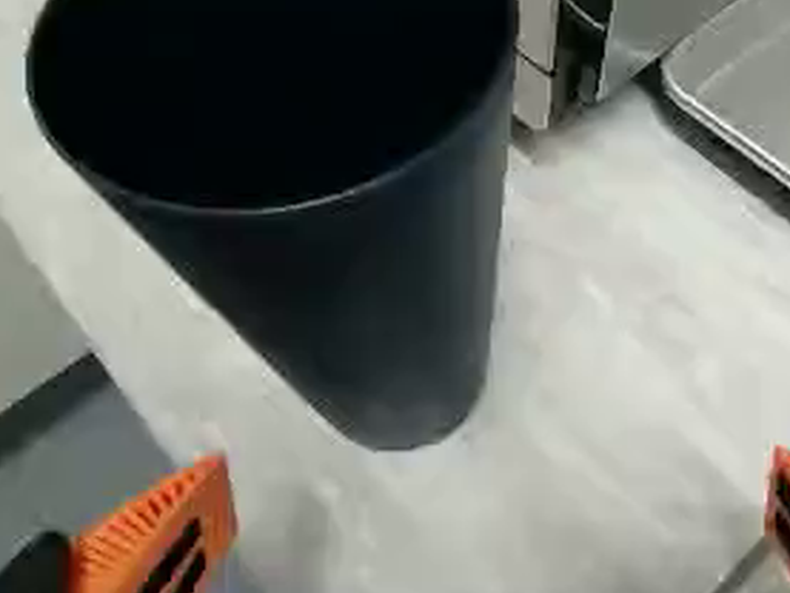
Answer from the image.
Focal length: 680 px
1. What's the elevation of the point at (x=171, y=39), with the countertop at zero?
roughly 149 mm
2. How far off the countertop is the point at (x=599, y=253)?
roughly 0 mm
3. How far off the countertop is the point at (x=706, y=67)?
roughly 16 mm
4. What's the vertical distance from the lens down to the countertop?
roughly 261 mm
